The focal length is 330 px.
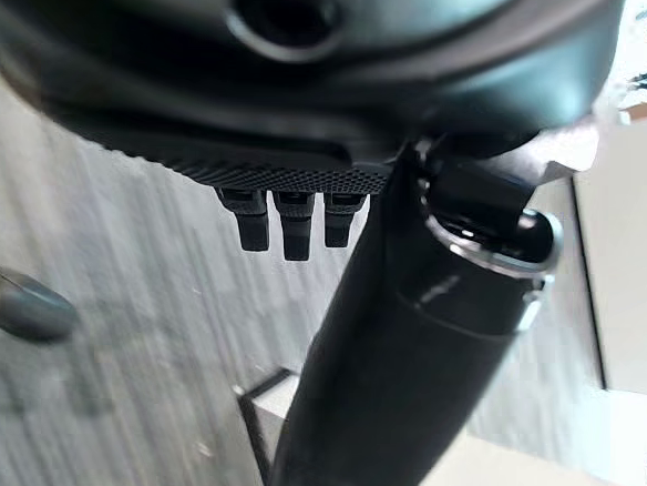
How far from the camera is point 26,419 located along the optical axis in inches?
17.93

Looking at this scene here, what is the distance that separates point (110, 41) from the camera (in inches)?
1.80

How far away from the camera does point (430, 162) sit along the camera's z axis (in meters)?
0.066

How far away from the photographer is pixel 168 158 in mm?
69

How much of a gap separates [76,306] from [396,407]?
1.875 ft

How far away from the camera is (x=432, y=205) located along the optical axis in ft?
0.224

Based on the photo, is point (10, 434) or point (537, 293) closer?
point (537, 293)

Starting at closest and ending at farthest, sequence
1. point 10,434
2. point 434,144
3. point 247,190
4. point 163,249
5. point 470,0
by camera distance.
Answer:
1. point 470,0
2. point 434,144
3. point 247,190
4. point 10,434
5. point 163,249

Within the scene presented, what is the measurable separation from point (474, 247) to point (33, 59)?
7.8cm

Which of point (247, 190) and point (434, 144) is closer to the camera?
point (434, 144)

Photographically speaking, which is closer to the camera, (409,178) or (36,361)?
(409,178)

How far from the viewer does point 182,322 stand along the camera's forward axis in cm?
60.9

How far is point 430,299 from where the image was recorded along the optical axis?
6.8 centimetres

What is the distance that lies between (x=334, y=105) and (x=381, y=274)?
0.037 meters

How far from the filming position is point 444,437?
3.33 inches

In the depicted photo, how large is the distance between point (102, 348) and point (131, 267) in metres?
0.128

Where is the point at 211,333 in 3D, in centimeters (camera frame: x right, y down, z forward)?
(-21.1, 17.0, 64.0)

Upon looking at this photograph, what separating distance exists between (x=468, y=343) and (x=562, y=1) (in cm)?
5.9

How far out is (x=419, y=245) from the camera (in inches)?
2.68

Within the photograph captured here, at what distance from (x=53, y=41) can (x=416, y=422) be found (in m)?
0.097

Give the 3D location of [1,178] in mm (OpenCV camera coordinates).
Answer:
(-426, -86, 467)

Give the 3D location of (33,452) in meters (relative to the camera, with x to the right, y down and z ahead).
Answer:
(-0.387, 0.279, 0.457)

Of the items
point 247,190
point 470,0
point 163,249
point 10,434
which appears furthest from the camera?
point 163,249
